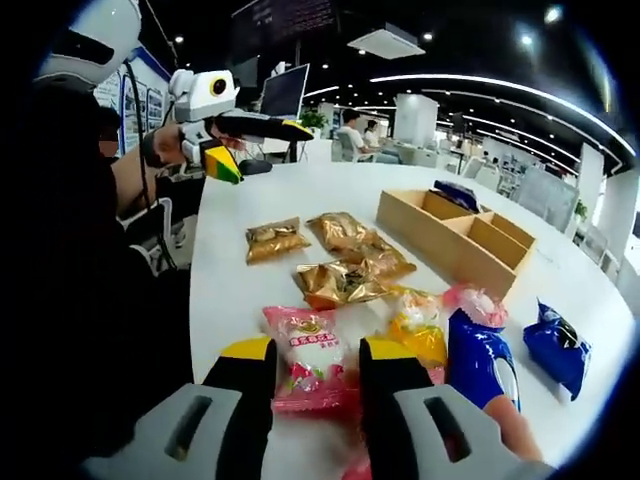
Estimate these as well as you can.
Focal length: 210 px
Compute the norm of the vector from the nut packets seen at column 340, row 245 to the marshmallow bag seen at column 305, row 359.

13.4 cm

Compute the norm of the vector from the tray seen at column 455, row 235 to the candy bag seen at column 420, row 330.

11.6 cm

Compute the norm of the vector from the table seen at column 239, row 281 to pixel column 223, row 322.

4.5 cm

Compute the norm of the vector from pixel column 354, row 422 to pixel column 200, row 223.

28.2 cm

Compute the norm of the vector from pixel column 287, row 174 to pixel column 460, row 296.

46.6 cm

Compute the norm of the vector from pixel column 216, row 222 to pixel column 191, row 221.

173.8 cm

Which is the more distant of the candy bag seen at column 420, row 330 and the tray seen at column 455, row 235?

The tray

Depth check: is the table seen at column 239, row 281 in front of the nut packets seen at column 340, row 245 from the camera's point of view? Yes or no?

Yes

